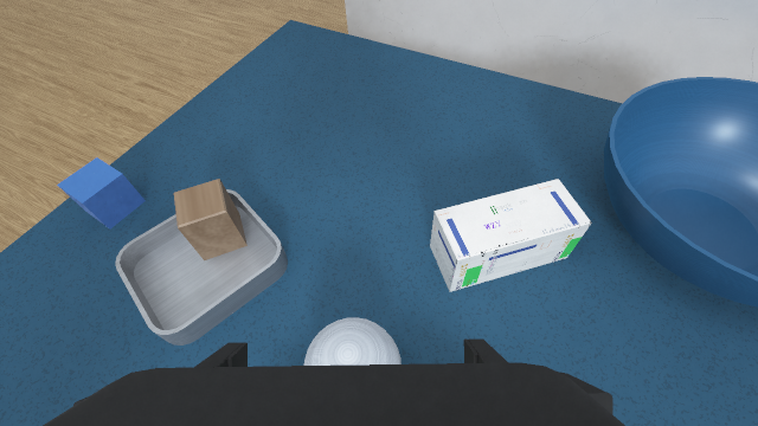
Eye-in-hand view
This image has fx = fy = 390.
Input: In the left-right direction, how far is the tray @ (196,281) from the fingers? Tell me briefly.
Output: That's 0.129 meters left.
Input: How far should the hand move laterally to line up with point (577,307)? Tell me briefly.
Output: 0.148 meters right or so.
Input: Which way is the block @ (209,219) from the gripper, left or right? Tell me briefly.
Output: Should be left.
